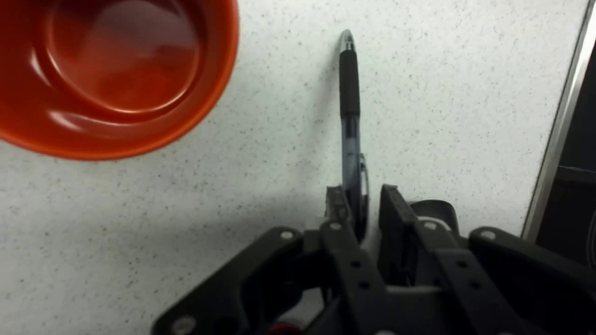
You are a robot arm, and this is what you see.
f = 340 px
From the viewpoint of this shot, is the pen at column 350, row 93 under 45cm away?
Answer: yes
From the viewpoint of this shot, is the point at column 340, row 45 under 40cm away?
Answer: yes
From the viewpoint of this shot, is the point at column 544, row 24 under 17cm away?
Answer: no
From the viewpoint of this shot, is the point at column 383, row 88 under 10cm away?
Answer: no
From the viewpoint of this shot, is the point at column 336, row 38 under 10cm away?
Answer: no
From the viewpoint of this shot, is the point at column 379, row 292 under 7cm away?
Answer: no
